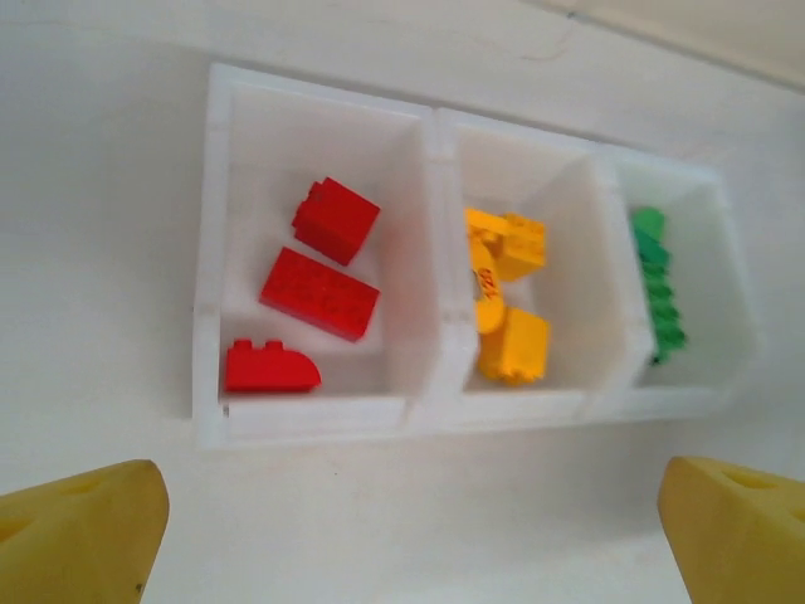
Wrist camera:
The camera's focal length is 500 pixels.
The gripper tips — how far from the red rectangular plastic brick at (303, 288)? -> 20.1 cm
